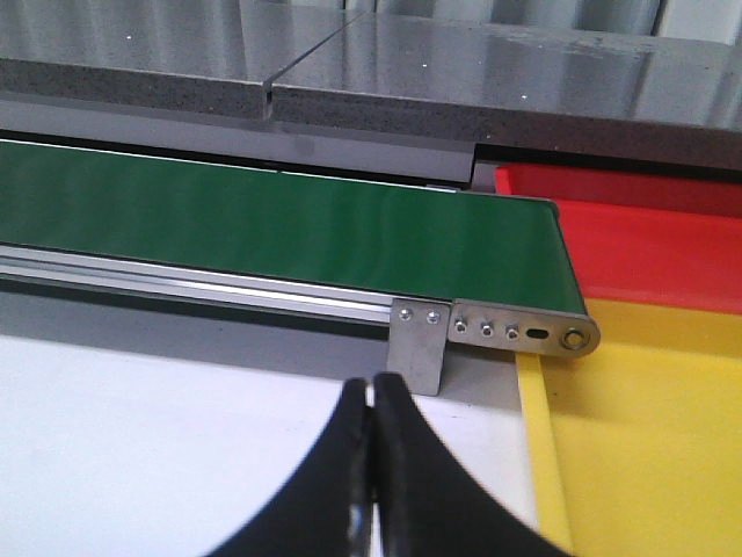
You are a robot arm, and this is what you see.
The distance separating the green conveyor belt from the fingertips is 26 cm.
